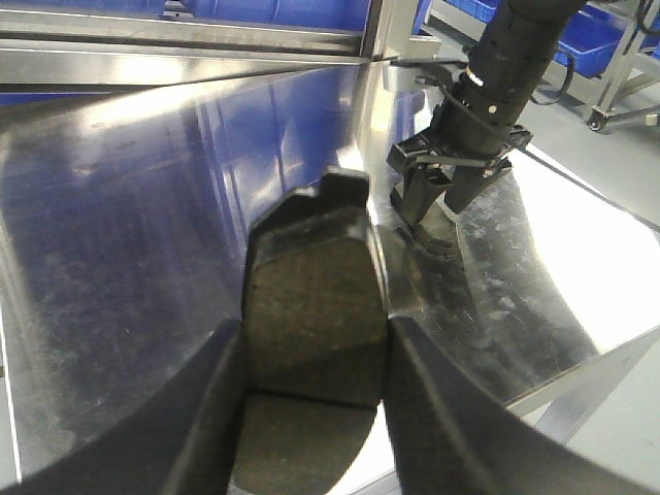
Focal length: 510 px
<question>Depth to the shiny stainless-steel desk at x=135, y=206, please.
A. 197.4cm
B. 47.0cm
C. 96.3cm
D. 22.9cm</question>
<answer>B. 47.0cm</answer>
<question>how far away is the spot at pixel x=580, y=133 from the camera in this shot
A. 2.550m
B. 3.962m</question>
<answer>A. 2.550m</answer>
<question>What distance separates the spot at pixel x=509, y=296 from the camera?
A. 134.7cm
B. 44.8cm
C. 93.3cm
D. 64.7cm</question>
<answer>B. 44.8cm</answer>
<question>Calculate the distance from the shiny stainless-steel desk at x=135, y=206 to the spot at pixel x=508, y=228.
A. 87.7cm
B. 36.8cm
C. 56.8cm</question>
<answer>B. 36.8cm</answer>
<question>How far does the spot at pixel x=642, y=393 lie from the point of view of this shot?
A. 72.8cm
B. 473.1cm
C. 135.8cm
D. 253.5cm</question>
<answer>C. 135.8cm</answer>
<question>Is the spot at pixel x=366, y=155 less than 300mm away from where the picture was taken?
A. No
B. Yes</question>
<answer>A. No</answer>
